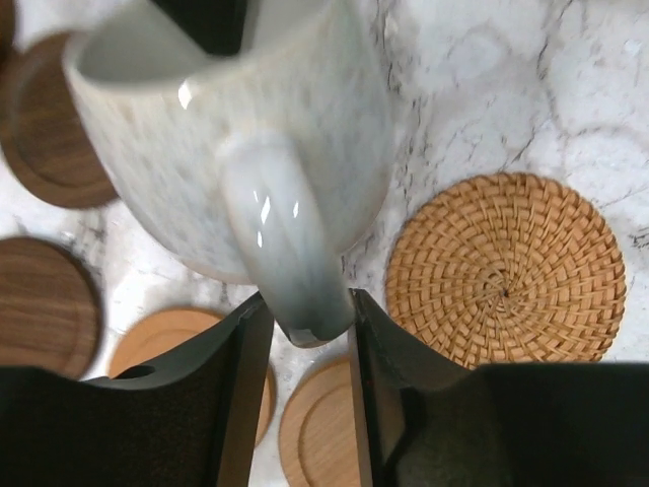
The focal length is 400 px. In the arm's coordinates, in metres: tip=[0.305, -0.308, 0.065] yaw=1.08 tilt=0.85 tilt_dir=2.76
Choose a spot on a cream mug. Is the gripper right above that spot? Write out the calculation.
Cream mug: at (248, 157)
Spot straight below the gripper: (309, 298)
Offset right in the image ≈ -0.002 m
Offset up in the image ≈ 0.040 m
Image right, in the arm's axes = (cos(yaw), sin(yaw)) = (cos(1.08), sin(1.08)) = (0.471, 0.882)
Image up, in the arm's axes = (-sin(yaw), cos(yaw)) = (-0.882, 0.471)
Move = offset right · image right + offset up · image up = -0.002 · (0.471, 0.882) + 0.040 · (-0.882, 0.471) = (-0.036, 0.017) m
Target = tip + move = (0.305, -0.308) + (-0.036, 0.017) = (0.269, -0.291) m
Distance to move = √((-0.036)² + 0.017²) = 0.040 m
Lined up (within 0.02 m)? 0.040 ≥ 0.02, so no
